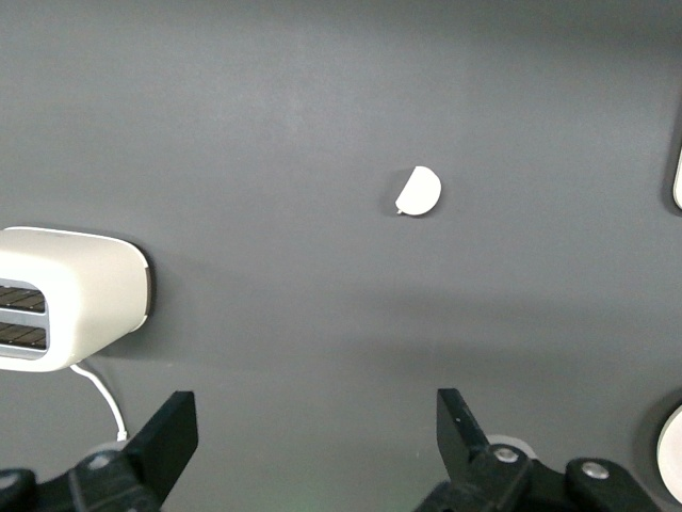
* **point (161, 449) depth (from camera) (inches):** 4.8
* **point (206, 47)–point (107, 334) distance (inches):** 14.9
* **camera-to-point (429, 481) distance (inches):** 24.3
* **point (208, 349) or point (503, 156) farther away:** point (208, 349)
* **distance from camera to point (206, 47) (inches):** 20.6
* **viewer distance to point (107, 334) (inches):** 19.5
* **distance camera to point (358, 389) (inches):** 23.5
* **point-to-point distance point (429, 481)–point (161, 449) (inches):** 23.4
